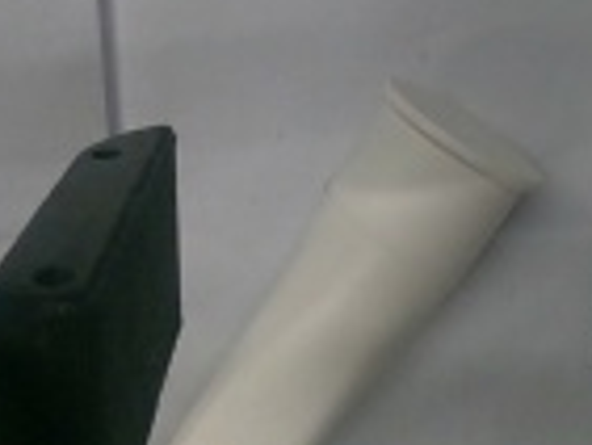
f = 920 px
As seen in the photo, which lies farther from the camera: pixel 69,241 or pixel 505,153?
A. pixel 505,153 B. pixel 69,241
Answer: A.
What is the distance between the camera and pixel 358,245?
A. 131 millimetres B. 76 millimetres
Answer: A.
The white tube at 329,329 is how far from the camera?
A. 135 millimetres B. 220 millimetres C. 83 millimetres D. 51 millimetres
Answer: A.
